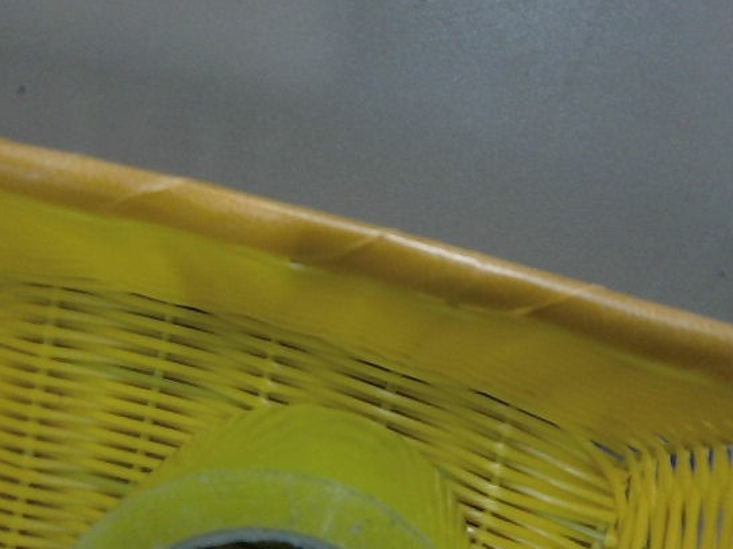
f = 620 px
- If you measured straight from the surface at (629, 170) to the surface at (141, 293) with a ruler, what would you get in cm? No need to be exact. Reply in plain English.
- The surface at (629, 170) and the surface at (141, 293) are 15 cm apart.
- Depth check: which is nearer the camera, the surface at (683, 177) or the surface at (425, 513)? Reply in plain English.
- Between the surface at (683, 177) and the surface at (425, 513), the one closer to the camera is the surface at (425, 513).
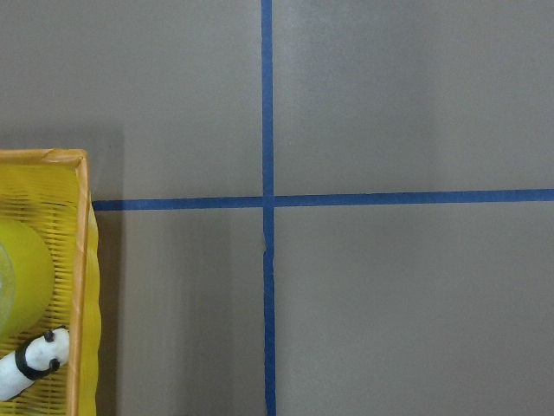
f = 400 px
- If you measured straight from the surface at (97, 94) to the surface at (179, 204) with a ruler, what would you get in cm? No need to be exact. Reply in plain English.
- The surface at (97, 94) and the surface at (179, 204) are 14 cm apart.
